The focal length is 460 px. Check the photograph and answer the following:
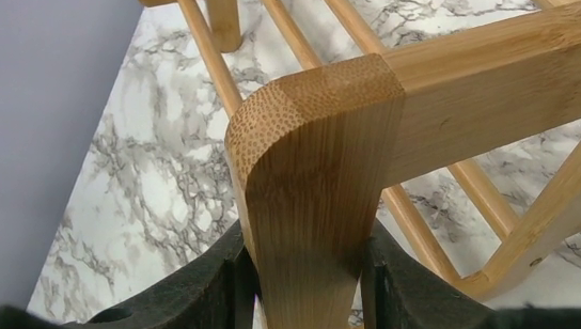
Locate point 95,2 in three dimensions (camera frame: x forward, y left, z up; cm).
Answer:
(65.6, 26.5, 22.2)

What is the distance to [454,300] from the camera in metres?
0.077

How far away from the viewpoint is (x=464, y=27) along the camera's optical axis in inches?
12.67

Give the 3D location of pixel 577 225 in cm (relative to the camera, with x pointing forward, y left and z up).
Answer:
(19.9, -13.1, -2.8)

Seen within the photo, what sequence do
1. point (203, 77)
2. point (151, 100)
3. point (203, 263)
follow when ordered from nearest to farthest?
point (203, 263), point (203, 77), point (151, 100)

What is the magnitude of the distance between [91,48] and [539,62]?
2.242 feet

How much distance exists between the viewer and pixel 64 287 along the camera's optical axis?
0.636 metres

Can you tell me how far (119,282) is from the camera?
0.553 meters

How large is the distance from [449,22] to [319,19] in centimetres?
13.0

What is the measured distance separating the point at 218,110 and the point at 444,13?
25.2 centimetres

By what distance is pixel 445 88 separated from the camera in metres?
0.083

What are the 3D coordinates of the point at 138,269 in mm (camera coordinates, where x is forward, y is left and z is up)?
(532, 169, -118)

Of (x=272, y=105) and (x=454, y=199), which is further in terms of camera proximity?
(x=454, y=199)

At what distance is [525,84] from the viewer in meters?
0.092

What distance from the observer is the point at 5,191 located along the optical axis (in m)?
0.667

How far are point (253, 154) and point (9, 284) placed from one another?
774mm

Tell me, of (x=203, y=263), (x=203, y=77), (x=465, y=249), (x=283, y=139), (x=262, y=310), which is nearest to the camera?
(x=283, y=139)

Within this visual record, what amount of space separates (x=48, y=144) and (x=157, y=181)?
0.782ft

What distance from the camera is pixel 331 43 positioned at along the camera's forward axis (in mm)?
405

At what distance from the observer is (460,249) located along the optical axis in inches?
11.46

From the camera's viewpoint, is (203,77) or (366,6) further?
(203,77)

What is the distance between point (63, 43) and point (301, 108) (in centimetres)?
66.6

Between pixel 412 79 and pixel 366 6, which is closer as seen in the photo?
pixel 412 79
